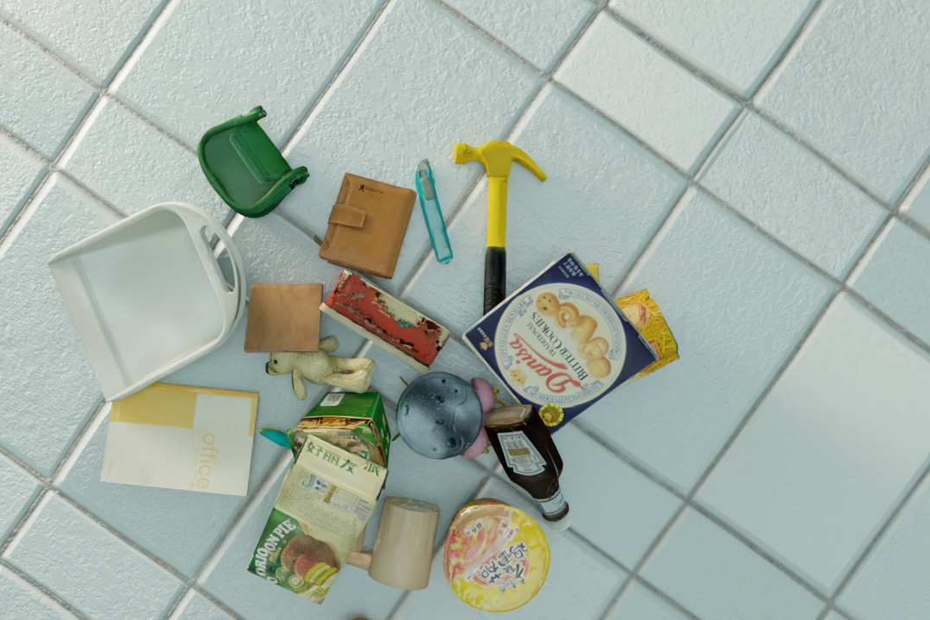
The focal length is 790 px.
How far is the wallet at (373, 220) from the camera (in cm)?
108.8
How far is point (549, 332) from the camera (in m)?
1.02
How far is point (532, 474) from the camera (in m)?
1.04
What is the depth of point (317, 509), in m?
0.99
